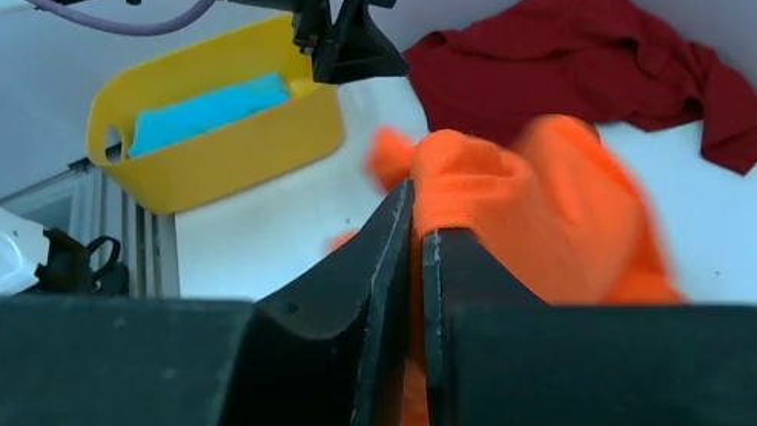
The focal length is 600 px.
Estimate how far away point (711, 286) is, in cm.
58.5
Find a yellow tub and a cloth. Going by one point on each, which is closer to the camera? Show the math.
Yellow tub: pixel (208, 166), depth: about 74.1 cm
Cloth: pixel (576, 51), depth: about 83.4 cm
Depths: 74.1 < 83.4
Answer: yellow tub
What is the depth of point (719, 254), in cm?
60.8
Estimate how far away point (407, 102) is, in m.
0.861
